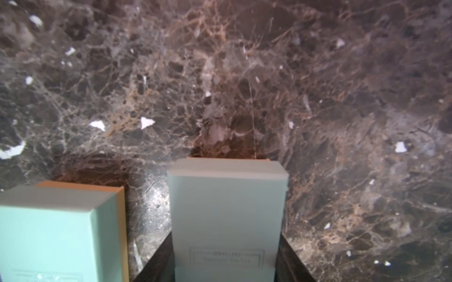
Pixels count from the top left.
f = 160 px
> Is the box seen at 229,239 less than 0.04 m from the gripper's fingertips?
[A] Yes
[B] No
[A]
